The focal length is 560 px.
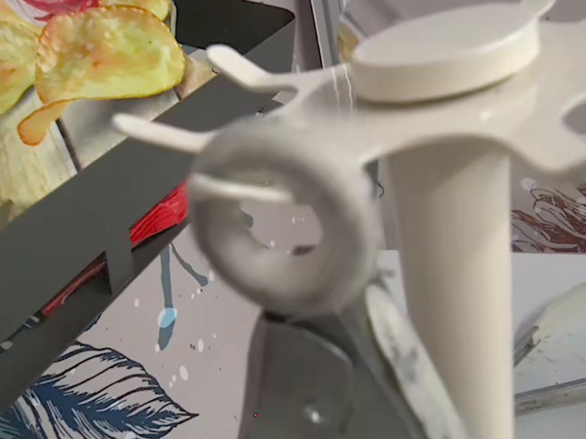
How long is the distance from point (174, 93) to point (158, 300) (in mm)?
307

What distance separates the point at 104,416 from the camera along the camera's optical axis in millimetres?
454

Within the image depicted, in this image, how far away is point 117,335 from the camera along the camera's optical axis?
0.475 m

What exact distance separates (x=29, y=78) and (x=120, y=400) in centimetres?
31.0

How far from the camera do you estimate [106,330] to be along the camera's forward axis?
1.517ft

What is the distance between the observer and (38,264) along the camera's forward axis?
0.584 feet

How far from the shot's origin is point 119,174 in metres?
0.210

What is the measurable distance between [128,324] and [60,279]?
315 millimetres

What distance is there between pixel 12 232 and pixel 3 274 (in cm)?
1.2

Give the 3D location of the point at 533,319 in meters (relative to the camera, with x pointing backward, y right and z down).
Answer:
(-0.636, 0.268, 0.108)

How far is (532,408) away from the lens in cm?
52.1

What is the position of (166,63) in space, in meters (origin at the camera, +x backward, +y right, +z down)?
(-0.261, -0.058, -0.066)

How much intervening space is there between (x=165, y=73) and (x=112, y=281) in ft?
0.308

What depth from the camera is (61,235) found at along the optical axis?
7.29 inches

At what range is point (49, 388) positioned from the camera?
404mm

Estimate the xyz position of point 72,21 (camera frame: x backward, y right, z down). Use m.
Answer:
(-0.264, -0.103, -0.084)

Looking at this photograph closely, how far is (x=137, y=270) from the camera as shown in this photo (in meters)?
0.238
